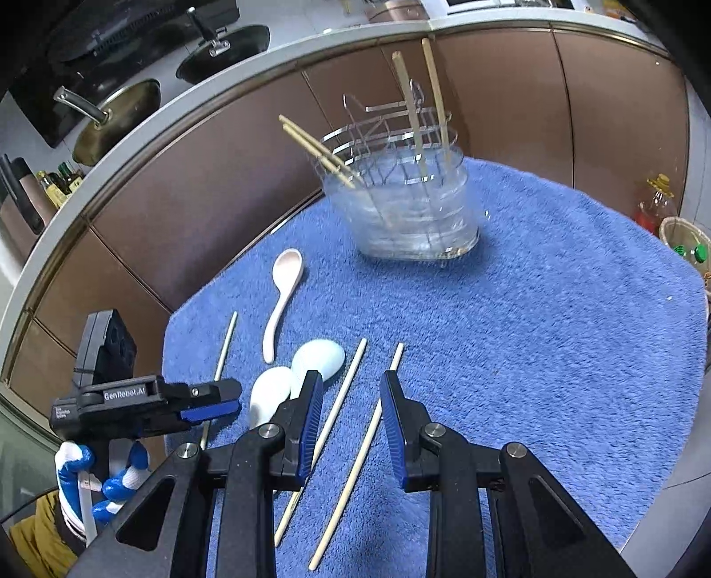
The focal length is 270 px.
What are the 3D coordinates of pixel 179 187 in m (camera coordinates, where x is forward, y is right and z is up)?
(0.429, -0.344, 0.243)

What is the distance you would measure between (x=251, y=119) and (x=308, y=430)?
612 millimetres

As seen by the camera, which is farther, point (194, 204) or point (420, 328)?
point (194, 204)

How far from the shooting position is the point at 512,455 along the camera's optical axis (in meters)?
0.064

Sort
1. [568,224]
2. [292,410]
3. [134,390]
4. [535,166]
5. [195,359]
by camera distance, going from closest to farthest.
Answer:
[292,410], [134,390], [568,224], [195,359], [535,166]

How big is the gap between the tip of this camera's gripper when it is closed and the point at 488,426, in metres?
0.106

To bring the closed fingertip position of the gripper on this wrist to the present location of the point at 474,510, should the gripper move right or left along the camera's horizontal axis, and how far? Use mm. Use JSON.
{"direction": "right", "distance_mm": 28}

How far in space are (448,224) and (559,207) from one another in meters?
0.168

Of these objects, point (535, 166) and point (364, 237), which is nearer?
point (364, 237)

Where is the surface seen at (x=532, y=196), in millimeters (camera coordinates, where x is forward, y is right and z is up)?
(268, 227, 142)

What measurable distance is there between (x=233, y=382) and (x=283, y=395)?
49mm

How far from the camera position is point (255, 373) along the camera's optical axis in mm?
275

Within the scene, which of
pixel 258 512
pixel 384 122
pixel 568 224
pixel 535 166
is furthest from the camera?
pixel 535 166

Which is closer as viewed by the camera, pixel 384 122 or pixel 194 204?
pixel 194 204

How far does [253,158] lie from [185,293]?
0.331 metres

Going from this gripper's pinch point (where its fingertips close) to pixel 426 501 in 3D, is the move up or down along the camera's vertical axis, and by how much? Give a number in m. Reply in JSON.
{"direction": "down", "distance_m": 0.089}

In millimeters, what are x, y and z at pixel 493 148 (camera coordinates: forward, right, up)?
(849, 569, 646)

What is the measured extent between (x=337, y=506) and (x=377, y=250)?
248 millimetres

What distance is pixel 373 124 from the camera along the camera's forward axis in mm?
639

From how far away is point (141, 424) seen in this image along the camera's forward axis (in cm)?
18.0

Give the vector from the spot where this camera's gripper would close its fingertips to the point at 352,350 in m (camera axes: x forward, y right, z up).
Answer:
(0.117, 0.000, 0.000)

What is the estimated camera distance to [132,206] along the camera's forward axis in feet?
1.238

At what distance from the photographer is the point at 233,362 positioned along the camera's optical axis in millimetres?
301

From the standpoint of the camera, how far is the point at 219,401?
19.5cm

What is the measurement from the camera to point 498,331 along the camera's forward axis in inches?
7.78

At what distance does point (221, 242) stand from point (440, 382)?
532mm

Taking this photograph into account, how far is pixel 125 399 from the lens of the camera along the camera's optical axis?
133 mm
